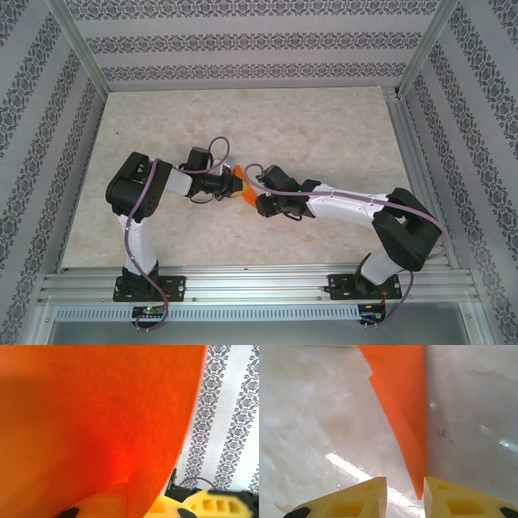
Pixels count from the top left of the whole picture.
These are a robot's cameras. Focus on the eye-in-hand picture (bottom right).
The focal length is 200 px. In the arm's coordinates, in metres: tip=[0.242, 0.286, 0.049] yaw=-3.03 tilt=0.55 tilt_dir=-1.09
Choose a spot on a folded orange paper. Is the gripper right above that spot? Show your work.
Folded orange paper: at (404, 402)
Spot straight below the gripper: (419, 467)
Error right in the image ~ -0.008 m
Error up in the image ~ 0.042 m
Image right, in the arm's axes = (cos(yaw), sin(yaw)) = (cos(-3.03), sin(-3.03)) = (-0.994, -0.111)
Image up, in the arm's axes = (-sin(yaw), cos(yaw)) = (0.111, -0.994)
Move = error right * image right + error up * image up = -0.008 * (-0.994, -0.111) + 0.042 * (0.111, -0.994) = (0.013, -0.041) m
New position = tip + move = (0.242, 0.286) + (0.013, -0.041) = (0.255, 0.245) m
Distance to move = sqrt(0.013**2 + (-0.041)**2) = 0.043 m
Lined up (within 0.02 m)? 0.043 >= 0.02, so no
